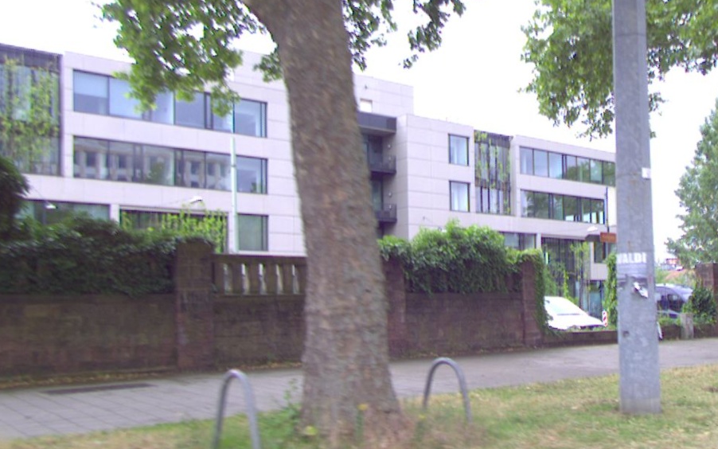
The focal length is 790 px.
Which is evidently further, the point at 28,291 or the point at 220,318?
the point at 220,318

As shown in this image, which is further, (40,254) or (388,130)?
(388,130)

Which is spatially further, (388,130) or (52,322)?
(388,130)

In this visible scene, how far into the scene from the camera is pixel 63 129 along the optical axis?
48592 mm

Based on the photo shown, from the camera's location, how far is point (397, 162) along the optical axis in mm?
63225

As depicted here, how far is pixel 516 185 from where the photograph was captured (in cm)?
6894

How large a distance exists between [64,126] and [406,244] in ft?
117

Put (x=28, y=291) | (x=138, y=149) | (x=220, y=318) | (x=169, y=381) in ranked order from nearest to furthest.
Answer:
1. (x=169, y=381)
2. (x=28, y=291)
3. (x=220, y=318)
4. (x=138, y=149)

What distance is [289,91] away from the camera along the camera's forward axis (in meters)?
6.96

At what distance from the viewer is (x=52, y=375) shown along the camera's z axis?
553 inches

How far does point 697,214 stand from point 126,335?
146 ft

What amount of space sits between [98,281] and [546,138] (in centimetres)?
6126

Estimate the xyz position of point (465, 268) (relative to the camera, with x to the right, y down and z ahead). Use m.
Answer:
(2.68, 1.06, 19.59)

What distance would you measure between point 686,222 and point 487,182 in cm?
1839

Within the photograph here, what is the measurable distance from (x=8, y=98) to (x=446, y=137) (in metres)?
31.6

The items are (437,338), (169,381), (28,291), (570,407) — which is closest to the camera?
(570,407)

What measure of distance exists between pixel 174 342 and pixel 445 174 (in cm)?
5048

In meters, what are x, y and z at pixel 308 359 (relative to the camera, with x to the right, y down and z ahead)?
(-0.42, 1.13, 6.93)

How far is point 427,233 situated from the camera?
19.6 metres

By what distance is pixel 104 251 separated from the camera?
14983 mm

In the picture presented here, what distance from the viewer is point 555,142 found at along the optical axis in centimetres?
7210

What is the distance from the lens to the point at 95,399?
11.2 m

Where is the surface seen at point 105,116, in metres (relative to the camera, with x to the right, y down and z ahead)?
(-14.82, -6.08, 49.93)
